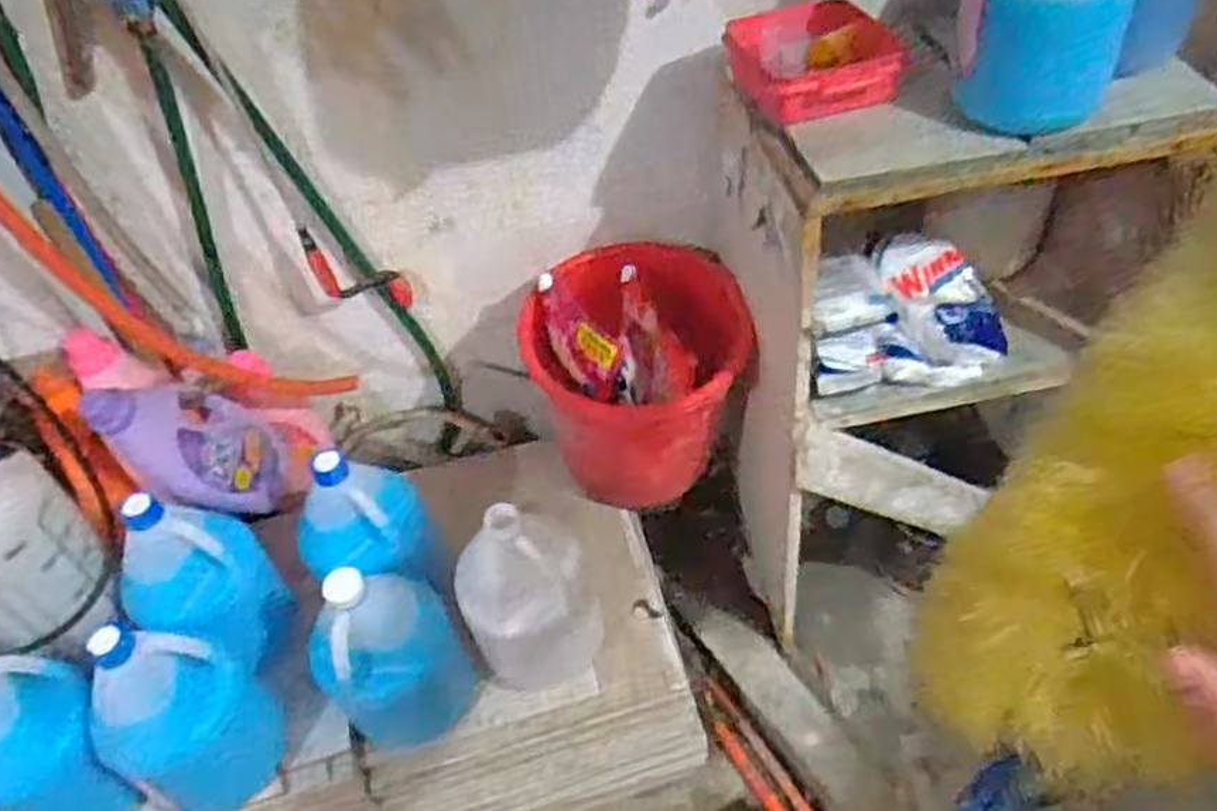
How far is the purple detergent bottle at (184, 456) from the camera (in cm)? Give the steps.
Edge pixels: (79, 410), (286, 466)
Actual size ≈ 25.4 cm
Size in the image = √((286 − 79)² + (466 − 410)²) = 214 px
Focal length ≈ 940 px
Depth = focal length × actual size / size in the image = 940 × 25.4 / 214 = 111.6 cm
